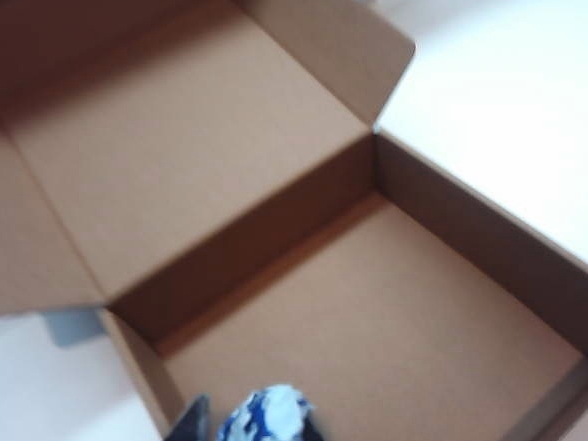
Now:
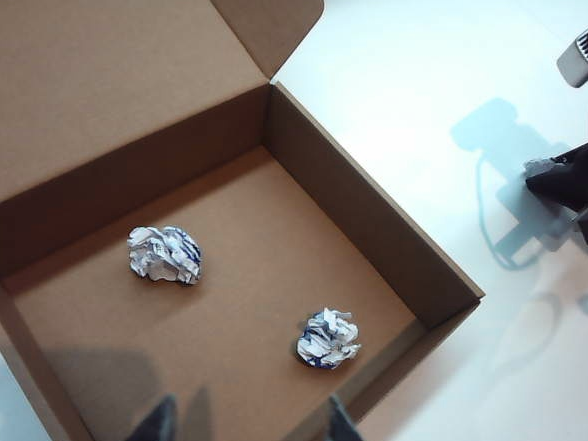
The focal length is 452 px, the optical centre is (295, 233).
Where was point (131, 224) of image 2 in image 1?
[260, 283]
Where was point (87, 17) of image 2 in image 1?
[207, 110]
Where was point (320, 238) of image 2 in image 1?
[450, 277]
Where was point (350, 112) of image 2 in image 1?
[466, 143]
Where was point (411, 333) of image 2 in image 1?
[580, 376]
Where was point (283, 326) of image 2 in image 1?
[420, 375]
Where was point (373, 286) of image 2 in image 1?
[522, 324]
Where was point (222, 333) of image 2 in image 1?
[355, 386]
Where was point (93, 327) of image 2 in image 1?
[233, 384]
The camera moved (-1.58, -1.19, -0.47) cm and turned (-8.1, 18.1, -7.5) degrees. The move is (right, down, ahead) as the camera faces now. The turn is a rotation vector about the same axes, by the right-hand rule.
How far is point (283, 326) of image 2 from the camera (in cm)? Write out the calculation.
Match in image 1: (420, 375)
Lens distortion: small
Corrected for the turn = (420, 375) rotated by (8.1, -18.1, 7.5) degrees = (258, 309)
Disparity in x = 258 - 283 = -25 px
Pixels from centre = 258 - 295 = -37 px
Depth = (focal length × move right - pixels from centre × move ahead) / disparity = (452 × (-1.58) - (-37) × (-0.47)) / (-25) = (-714.16 - 17.39) / (-25) = -731.55 / (-25) = 29.3 cm
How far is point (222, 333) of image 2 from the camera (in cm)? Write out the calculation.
Match in image 1: (355, 386)
Lens distortion: small
Corrected for the turn = (355, 386) rotated by (8.1, -18.1, 7.5) degrees = (195, 316)
Disparity in x = 195 - 222 = -27 px
Pixels from centre = 195 - 295 = -100 px
Depth = (focal length × move right - pixels from centre × move ahead) / disparity = (452 × (-1.58) - (-100) × (-0.47)) / (-27) = (-714.16 - 47) / (-27) = -761.16 / (-27) = 28.2 cm
